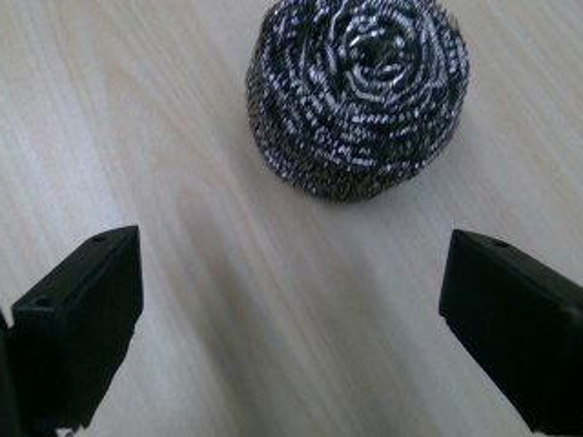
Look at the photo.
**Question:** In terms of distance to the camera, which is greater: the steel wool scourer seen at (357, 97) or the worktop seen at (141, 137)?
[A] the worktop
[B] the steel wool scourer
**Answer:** A

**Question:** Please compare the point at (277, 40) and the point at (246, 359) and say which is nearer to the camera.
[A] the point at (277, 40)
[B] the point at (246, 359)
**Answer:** A

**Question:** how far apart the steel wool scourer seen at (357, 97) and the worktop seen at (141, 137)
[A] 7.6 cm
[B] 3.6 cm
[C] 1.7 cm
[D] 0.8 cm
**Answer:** A

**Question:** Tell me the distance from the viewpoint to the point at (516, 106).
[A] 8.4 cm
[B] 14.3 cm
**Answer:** B

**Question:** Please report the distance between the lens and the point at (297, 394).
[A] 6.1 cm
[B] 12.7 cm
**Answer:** B

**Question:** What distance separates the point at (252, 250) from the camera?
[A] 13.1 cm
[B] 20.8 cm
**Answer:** A

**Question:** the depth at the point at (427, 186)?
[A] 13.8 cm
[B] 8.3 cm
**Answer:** A

